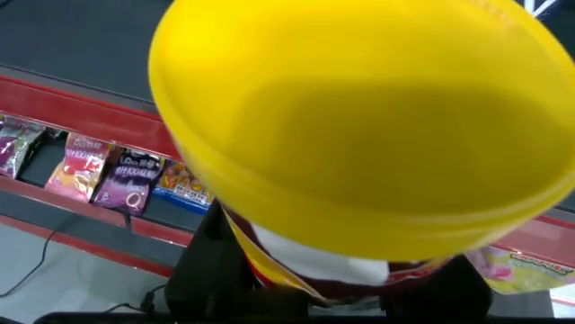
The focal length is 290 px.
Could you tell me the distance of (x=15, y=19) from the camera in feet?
1.00

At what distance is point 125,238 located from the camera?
0.99 m

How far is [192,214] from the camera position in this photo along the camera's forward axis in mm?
625

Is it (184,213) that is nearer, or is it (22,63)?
(22,63)

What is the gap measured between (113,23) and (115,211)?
1.457 feet

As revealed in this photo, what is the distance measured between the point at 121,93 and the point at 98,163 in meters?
0.49

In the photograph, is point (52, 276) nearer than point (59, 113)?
No

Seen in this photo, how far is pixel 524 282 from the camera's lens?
0.54m

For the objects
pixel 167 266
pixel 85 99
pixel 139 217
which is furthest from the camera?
pixel 167 266

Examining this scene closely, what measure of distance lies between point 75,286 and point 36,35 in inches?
40.20

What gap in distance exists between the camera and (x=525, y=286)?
1.787ft

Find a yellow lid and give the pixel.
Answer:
(359,116)

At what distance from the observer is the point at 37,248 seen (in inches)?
42.12

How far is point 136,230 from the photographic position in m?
0.65

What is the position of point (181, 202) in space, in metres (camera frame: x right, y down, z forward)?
(-0.215, 0.079, 0.621)

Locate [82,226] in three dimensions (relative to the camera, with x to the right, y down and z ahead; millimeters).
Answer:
(-681, 209, 1004)

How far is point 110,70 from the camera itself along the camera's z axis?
26.9 centimetres

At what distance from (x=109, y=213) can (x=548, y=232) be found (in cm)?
71.3
